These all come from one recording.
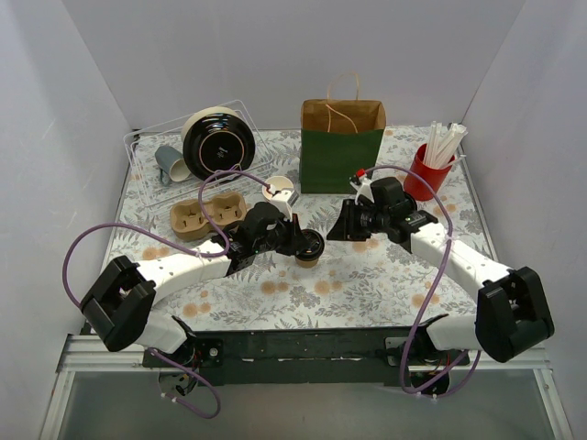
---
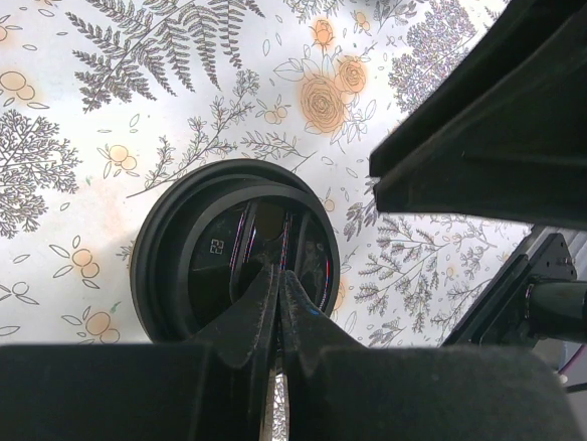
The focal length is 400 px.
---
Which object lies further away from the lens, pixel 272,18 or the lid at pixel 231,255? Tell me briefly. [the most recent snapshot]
Probably pixel 272,18.
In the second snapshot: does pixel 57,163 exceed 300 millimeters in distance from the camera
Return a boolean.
false
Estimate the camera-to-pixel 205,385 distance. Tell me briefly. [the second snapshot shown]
31 millimeters or so.
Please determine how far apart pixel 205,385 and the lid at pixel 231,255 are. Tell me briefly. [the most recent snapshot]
That's roughly 109 millimeters.
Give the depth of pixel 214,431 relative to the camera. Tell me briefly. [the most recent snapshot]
36 millimeters.
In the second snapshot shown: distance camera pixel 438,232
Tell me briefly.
Around 363 millimeters.
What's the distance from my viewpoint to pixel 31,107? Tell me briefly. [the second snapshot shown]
200 millimeters, roughly.
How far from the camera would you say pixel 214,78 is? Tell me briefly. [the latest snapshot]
The depth is 255 millimeters.
